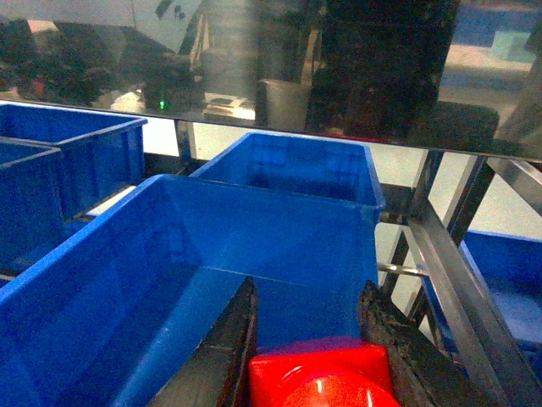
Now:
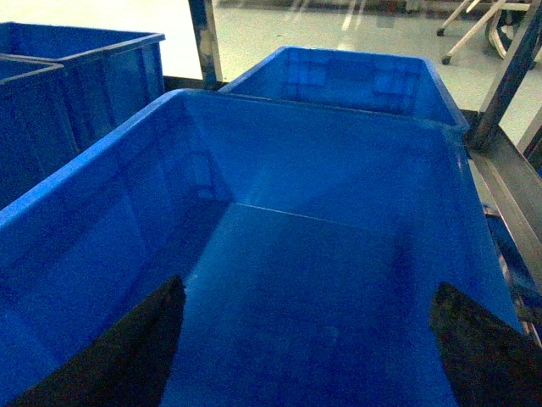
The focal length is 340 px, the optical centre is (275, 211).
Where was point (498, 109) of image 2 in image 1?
[425, 186]
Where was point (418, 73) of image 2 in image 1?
[360, 156]
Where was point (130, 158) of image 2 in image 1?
[118, 231]
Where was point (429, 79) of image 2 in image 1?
[366, 163]
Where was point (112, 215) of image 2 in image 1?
[100, 277]
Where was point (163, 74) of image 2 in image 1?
[144, 150]
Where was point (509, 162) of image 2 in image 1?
[435, 230]
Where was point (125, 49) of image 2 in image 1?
[113, 133]
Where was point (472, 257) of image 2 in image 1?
hidden
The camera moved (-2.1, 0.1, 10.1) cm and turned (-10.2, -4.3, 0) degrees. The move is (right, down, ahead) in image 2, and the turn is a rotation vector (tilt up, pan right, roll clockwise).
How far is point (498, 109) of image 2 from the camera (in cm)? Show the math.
Same point in image 1: (425, 186)
Lens distortion: small
Without the rotation = (425, 186) rotated by (10.2, 4.3, 0) degrees = (462, 121)
Disparity in x = 462 - 498 = -36 px
Pixels from centre = 462 - 275 = 187 px
Depth = (focal length × move right - pixels from centre × move ahead) / disparity = (340 × (-2.1) - 187 × 10.1) / (-36) = (-714 - 1888.7) / (-36) = -2602.7 / (-36) = 72.3 cm
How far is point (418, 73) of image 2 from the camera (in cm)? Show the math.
Same point in image 1: (360, 156)
Lens distortion: small
Without the rotation = (360, 156) rotated by (10.2, 4.3, 0) degrees = (392, 89)
Disparity in x = 392 - 418 = -26 px
Pixels from centre = 392 - 275 = 117 px
Depth = (focal length × move right - pixels from centre × move ahead) / disparity = (340 × (-2.1) - 117 × 10.1) / (-26) = (-714 - 1181.7) / (-26) = -1895.7 / (-26) = 72.9 cm
